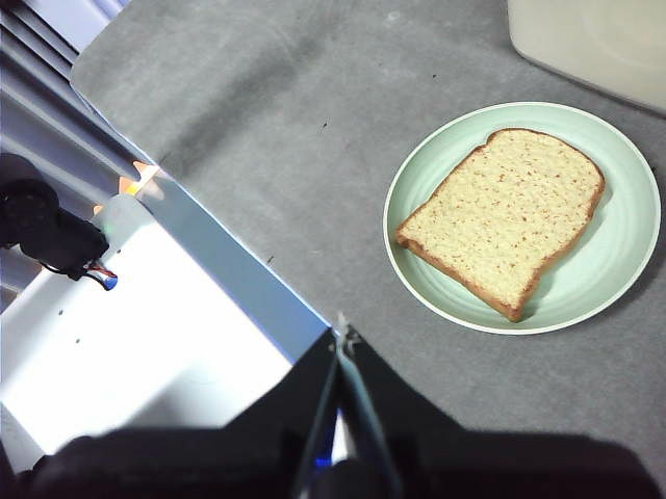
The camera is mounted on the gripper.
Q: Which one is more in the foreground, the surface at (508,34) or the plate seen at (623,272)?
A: I'd say the plate seen at (623,272).
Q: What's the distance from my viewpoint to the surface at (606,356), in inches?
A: Maybe 12.7 inches.
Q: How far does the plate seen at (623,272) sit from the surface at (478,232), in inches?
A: 4.0 inches or so.
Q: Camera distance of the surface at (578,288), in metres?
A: Estimated at 0.345 metres.
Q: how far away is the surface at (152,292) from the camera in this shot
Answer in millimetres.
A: The camera is 482 millimetres from the surface at (152,292).
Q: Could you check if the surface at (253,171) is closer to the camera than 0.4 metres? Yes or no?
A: no
